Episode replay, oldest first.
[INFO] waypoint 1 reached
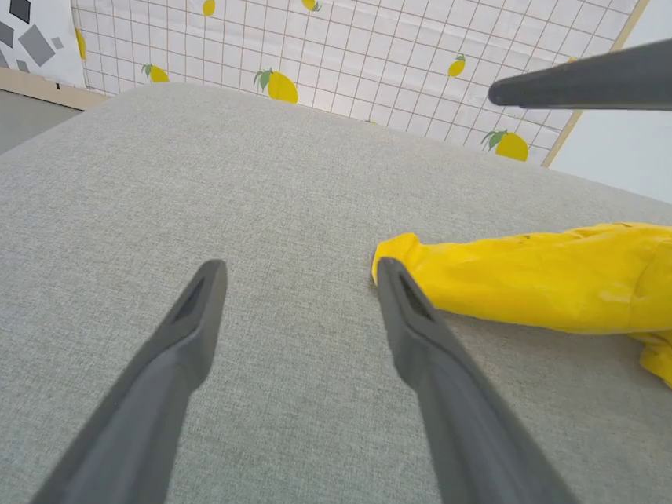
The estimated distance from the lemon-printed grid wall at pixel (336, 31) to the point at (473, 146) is 16.8 in.
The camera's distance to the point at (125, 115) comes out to 14.2 in.
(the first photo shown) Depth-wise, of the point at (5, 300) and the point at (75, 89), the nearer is the point at (5, 300).
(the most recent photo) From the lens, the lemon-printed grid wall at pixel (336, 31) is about 33.3 in away.
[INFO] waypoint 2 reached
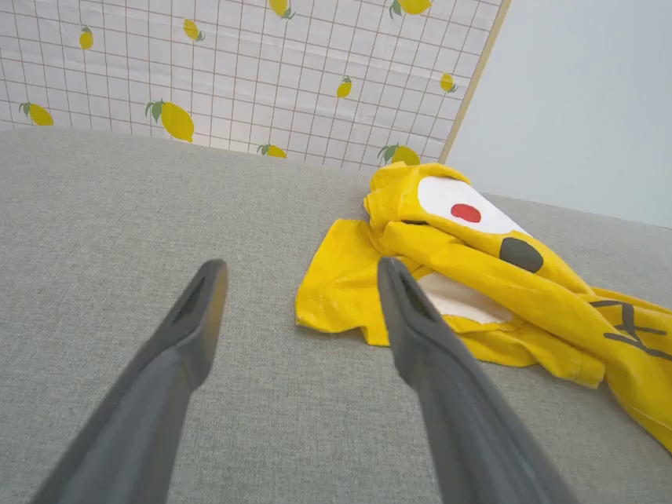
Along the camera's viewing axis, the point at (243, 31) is 31.0 in out.
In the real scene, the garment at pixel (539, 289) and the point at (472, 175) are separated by 41.7 in, point to point.
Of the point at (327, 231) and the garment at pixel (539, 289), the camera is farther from the point at (327, 231).
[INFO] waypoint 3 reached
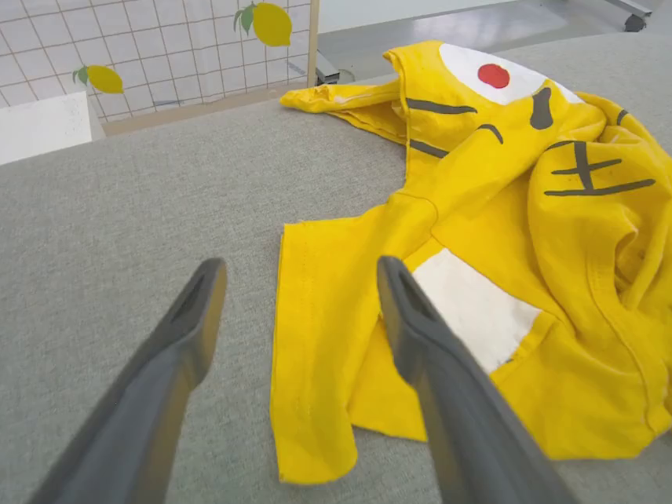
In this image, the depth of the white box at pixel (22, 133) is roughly 22.2 in.
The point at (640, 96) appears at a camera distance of 14.1 in.
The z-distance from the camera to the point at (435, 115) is 10.1 in.
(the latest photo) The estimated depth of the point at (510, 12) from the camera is 50.3 in.
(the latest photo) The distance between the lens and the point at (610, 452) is 6.4 in.
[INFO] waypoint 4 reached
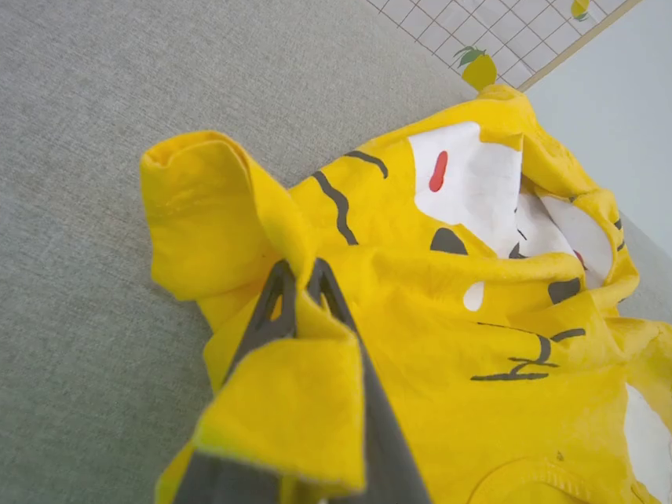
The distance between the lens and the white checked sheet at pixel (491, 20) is 30.2 in.
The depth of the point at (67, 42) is 5.6 in.
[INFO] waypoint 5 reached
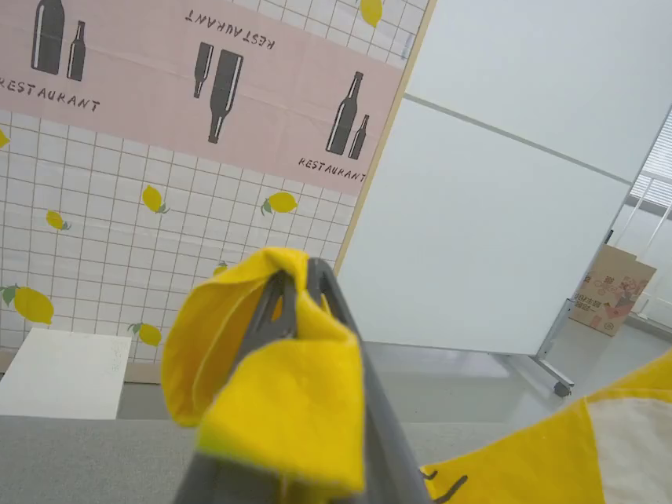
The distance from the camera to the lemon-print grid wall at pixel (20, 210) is 26.6 in.
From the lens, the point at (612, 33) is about 49.4 in away.
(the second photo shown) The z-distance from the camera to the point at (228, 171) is 15.2 in.
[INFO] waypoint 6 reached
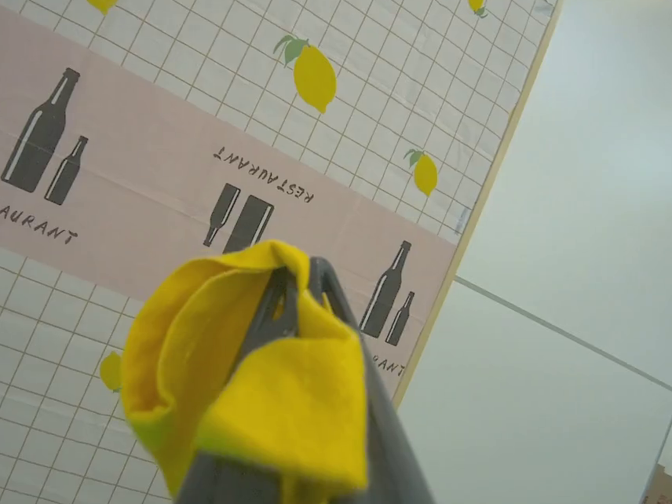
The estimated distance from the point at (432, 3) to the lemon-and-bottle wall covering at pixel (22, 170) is 28.4 in.
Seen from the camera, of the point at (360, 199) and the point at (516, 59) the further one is the point at (516, 59).
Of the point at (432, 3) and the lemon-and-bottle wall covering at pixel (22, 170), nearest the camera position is the lemon-and-bottle wall covering at pixel (22, 170).
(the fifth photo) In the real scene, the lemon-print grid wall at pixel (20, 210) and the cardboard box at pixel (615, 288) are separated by 121.2 in, point to point.
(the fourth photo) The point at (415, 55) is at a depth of 13.0 in.
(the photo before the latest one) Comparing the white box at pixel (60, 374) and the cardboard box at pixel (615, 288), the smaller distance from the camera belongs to the white box.
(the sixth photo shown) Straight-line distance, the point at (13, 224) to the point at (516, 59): 35.5 in.
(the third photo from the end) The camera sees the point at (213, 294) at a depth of 4.8 in.
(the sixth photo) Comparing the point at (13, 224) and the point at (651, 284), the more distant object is the point at (651, 284).
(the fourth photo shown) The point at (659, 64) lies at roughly 37.4 in from the camera.
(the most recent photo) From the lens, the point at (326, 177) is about 24.8 in away.
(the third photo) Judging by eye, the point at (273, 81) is 31.8 in from the camera.
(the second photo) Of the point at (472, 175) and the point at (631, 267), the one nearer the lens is the point at (631, 267).
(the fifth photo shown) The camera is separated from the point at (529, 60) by 46.3 in.
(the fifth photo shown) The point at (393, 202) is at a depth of 46.7 in.
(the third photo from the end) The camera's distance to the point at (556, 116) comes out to 43.1 in.
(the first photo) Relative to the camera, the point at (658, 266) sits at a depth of 8.4 in.
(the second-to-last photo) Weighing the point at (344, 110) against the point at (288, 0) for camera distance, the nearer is the point at (288, 0).
